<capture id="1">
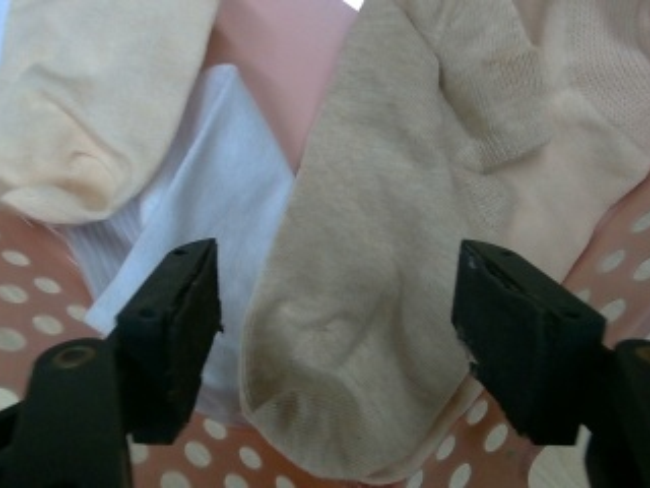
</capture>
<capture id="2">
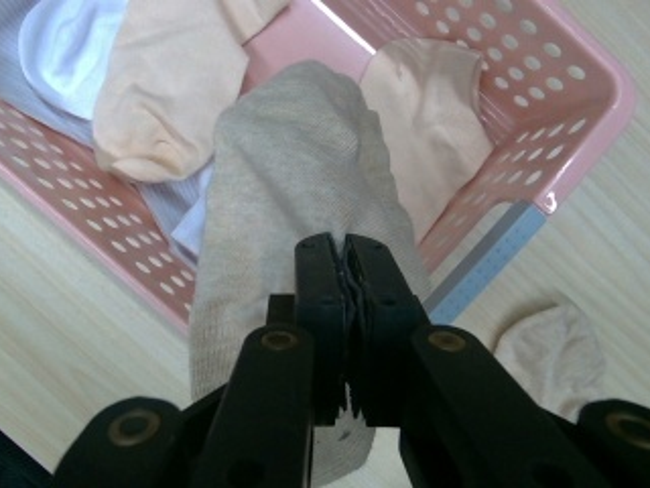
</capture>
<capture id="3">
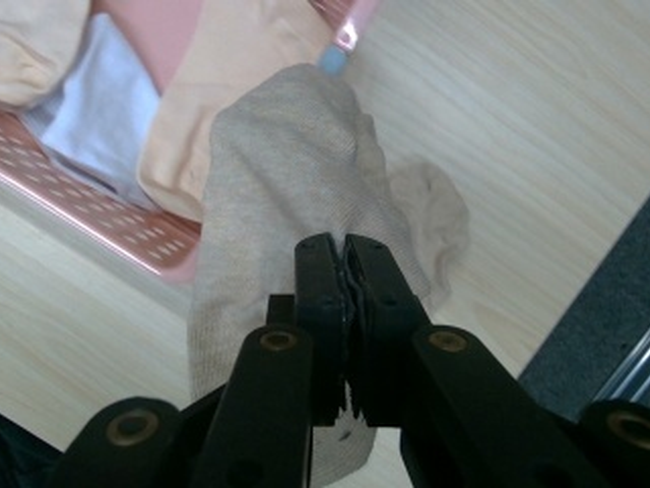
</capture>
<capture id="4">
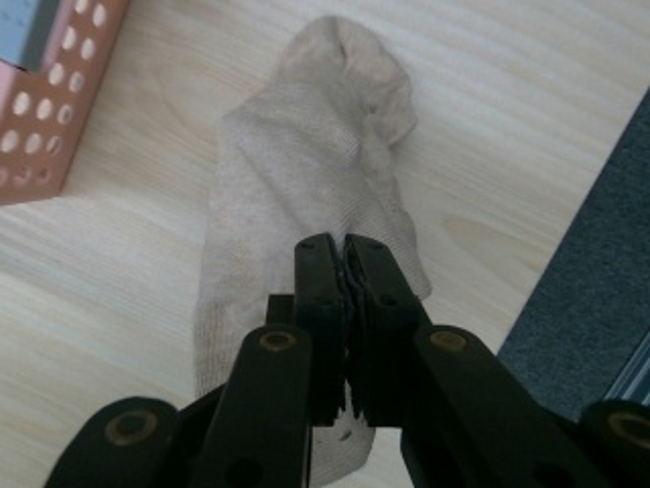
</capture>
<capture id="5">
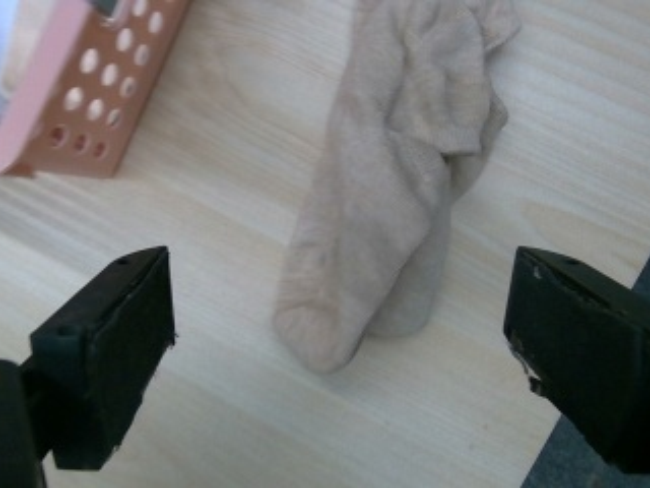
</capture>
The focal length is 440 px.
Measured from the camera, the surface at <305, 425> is 21 cm away.
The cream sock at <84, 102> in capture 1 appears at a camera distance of 14 cm.
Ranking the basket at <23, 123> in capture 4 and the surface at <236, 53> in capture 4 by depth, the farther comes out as the surface at <236, 53> in capture 4.
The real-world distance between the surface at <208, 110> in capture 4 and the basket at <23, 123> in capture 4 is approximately 8 cm.
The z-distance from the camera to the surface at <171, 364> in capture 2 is 28 cm.
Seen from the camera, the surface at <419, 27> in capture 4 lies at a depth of 21 cm.
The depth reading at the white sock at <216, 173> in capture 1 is 14 cm.
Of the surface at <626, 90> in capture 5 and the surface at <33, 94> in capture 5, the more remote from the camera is the surface at <626, 90> in capture 5.
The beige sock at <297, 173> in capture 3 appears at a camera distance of 14 cm.
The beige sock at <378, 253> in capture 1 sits 15 cm from the camera.
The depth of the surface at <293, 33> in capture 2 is 26 cm.
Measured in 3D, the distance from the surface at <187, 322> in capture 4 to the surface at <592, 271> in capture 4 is 91 cm.
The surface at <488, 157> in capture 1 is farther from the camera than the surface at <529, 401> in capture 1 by 7 cm.
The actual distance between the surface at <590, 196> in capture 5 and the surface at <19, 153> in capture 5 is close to 22 cm.
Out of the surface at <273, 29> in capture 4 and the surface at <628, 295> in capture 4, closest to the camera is the surface at <273, 29> in capture 4.
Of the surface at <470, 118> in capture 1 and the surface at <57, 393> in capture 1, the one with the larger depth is the surface at <470, 118> in capture 1.
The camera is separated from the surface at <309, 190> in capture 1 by 15 cm.
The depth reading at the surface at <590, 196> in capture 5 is 20 cm.
